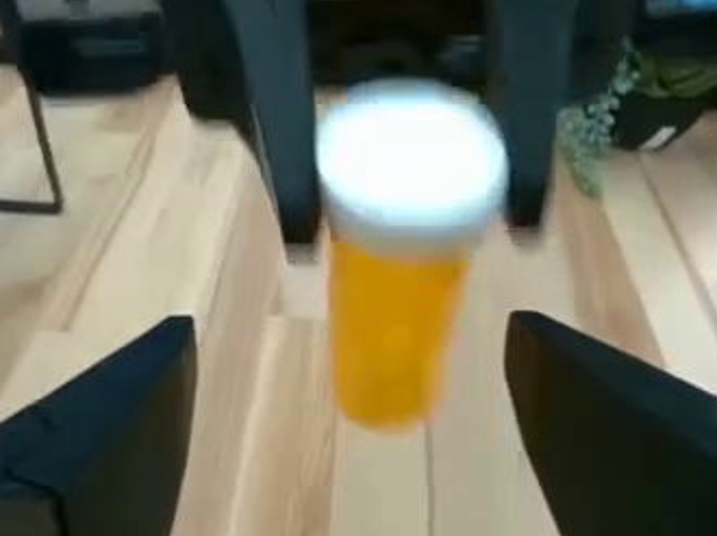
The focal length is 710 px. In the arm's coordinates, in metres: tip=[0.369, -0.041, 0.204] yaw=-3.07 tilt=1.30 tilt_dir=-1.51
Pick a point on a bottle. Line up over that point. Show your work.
Bottle: pixel (405, 270)
Going straight down, the gripper lands at: (350, 346)
Error right in the image: about 0.007 m
Error up in the image: about 0.000 m
Image right, in the arm's axes = (cos(yaw), sin(yaw)) = (cos(-3.07), sin(-3.07)) = (-0.997, -0.072)
Image up, in the arm's axes = (-sin(yaw), cos(yaw)) = (0.072, -0.997)
Move = error right * image right + error up * image up = 0.007 * (-0.997, -0.072) + 0.000 * (0.072, -0.997) = (-0.007, -0.001) m
Goal = tip + move = (0.369, -0.041) + (-0.007, -0.001) = (0.362, -0.042) m
Length of the move = sqrt((-0.007)^2 + (-0.001)^2) = 0.007 m
Already lined up (within 0.02 m)? 0.007 < 0.02, so yes
